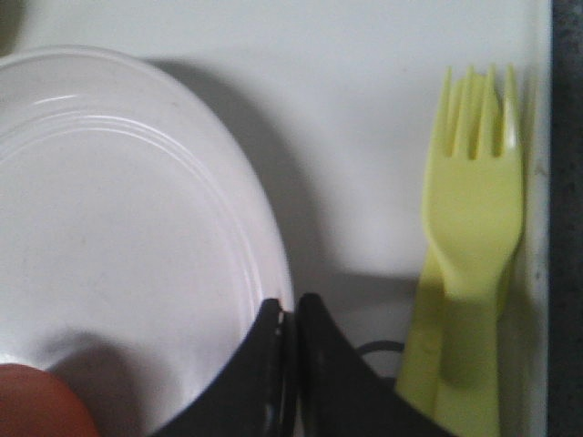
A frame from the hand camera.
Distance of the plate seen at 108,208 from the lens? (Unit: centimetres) The plate seen at 108,208 sits about 16.1 cm away.
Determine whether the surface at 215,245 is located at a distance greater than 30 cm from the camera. No
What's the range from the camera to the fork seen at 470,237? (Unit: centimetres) I'd say 11.5 cm.
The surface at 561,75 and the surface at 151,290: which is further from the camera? The surface at 151,290, I'd say.
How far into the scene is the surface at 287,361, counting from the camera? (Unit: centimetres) Close to 10.0 cm.
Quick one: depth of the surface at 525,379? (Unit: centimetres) Maybe 10.5 cm.
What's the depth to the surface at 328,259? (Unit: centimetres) About 13.7 cm.
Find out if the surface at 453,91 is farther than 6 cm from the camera Yes
